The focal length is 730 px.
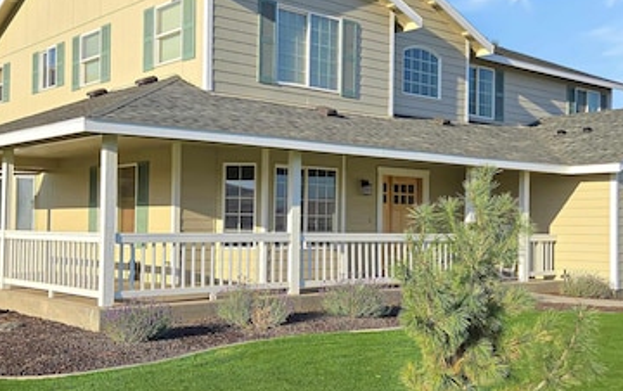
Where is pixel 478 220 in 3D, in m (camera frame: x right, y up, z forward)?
(0.94, -0.14, 4.27)

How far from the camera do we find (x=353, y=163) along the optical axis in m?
16.1

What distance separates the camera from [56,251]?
11456mm

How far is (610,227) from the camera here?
55.5 ft

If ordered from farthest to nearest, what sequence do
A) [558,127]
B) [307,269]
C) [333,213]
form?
[558,127] → [333,213] → [307,269]

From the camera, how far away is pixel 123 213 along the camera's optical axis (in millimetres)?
15228

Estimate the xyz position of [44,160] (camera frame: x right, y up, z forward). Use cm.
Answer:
(-647, 86, 1717)

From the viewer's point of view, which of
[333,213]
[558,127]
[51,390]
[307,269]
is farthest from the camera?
[558,127]

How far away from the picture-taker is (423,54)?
18156 mm

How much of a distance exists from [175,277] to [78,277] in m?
1.52

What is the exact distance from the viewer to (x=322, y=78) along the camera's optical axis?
15.4 meters

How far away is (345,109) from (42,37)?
7.99 metres

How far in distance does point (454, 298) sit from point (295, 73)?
11388mm

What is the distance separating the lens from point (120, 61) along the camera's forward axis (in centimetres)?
1529

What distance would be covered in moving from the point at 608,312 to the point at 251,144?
23.9 ft

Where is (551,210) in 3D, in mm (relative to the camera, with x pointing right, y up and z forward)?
(5691, -352, 18093)

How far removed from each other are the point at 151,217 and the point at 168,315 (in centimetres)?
416

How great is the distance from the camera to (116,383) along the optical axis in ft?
24.3

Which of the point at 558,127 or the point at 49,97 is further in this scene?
the point at 558,127

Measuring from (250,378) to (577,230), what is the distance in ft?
39.3

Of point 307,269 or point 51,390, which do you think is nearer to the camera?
point 51,390

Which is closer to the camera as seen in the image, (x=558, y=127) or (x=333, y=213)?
(x=333, y=213)

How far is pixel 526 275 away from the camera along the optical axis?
16.7 m
